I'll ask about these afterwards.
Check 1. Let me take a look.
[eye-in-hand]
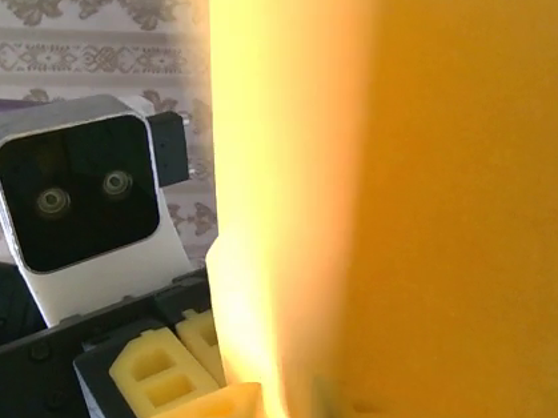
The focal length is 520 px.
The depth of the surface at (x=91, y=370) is 13.1cm.
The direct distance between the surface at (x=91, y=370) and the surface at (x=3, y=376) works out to 3.0cm.
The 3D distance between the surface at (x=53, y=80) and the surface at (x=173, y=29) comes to 15.7cm.
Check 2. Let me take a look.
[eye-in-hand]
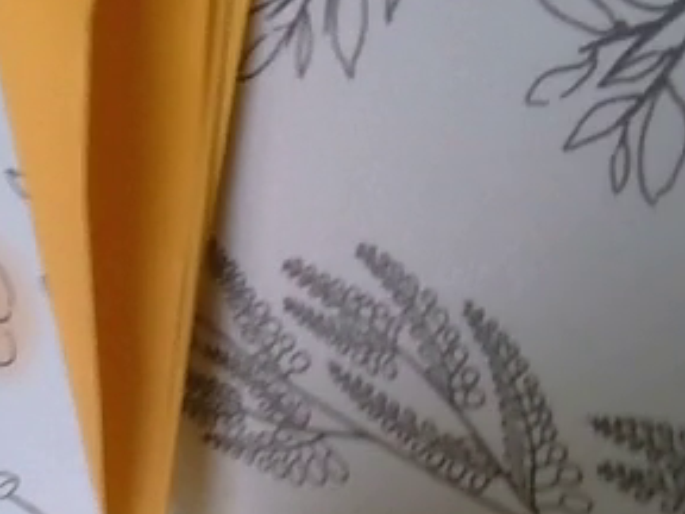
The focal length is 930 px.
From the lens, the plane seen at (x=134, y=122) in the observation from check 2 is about 7.6cm away.
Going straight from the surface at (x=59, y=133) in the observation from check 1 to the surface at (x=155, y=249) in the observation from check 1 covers 4.9cm.
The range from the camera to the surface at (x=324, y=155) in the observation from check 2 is 7.3cm.
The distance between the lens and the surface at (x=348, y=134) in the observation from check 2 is 7.2cm.
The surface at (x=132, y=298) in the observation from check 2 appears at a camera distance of 8.0cm.
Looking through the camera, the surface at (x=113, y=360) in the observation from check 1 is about 13.4cm away.
